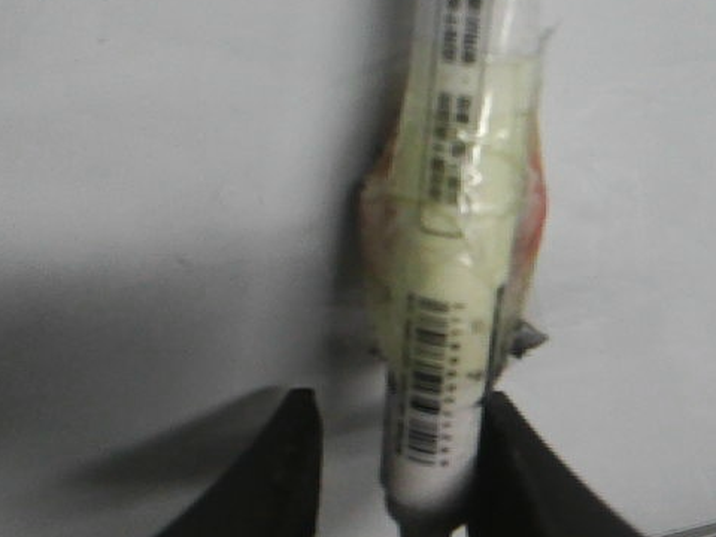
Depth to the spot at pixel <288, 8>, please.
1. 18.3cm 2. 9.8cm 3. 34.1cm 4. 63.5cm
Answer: 2
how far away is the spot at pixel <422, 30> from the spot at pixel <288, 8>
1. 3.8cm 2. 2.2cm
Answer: 2
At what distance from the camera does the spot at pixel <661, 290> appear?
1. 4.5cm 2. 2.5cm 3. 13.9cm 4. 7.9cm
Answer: 3
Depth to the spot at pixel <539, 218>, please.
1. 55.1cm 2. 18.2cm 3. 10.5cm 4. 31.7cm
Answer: 3
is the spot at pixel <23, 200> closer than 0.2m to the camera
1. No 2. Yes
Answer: 2
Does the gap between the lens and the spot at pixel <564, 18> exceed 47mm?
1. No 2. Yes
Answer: 2
